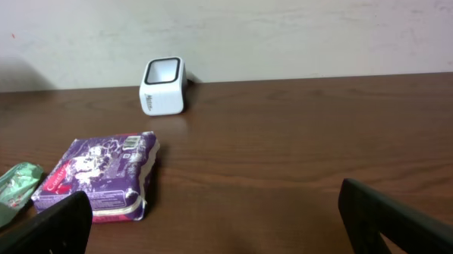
Prompt: If a sensor reports each object's distance from the lens in meters, which reading would be higher, the purple pack or the white barcode scanner?
Response: the white barcode scanner

Prompt: With image rows numbered from the top starting at zero, is the row number of the white barcode scanner smaller than that of the purple pack?
Response: yes

Prompt: To keep clear of the white barcode scanner, should the operator jog the gripper to the right or left, as seen in the camera image?
Response: right

Prompt: Would the test x < width / 2 evaluate to true for the purple pack?
Response: yes

